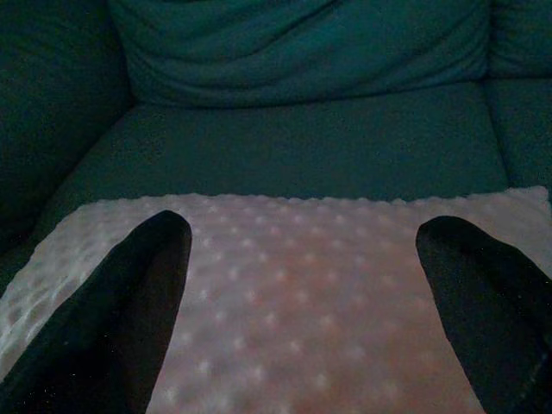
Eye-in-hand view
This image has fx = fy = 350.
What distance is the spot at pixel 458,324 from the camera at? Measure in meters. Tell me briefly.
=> The spot at pixel 458,324 lies at roughly 0.085 meters from the camera.
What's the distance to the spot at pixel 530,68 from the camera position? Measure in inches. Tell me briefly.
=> The camera sees the spot at pixel 530,68 at a depth of 16.1 inches.
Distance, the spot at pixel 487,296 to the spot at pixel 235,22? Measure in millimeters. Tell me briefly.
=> Going straight from the spot at pixel 487,296 to the spot at pixel 235,22 covers 439 millimeters.
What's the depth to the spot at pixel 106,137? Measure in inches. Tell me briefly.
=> Measured from the camera, the spot at pixel 106,137 is 19.8 inches away.
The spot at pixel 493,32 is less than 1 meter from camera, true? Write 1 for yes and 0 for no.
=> 1
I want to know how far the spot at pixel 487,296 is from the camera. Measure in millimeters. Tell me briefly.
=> Seen from the camera, the spot at pixel 487,296 lies at a depth of 72 millimeters.
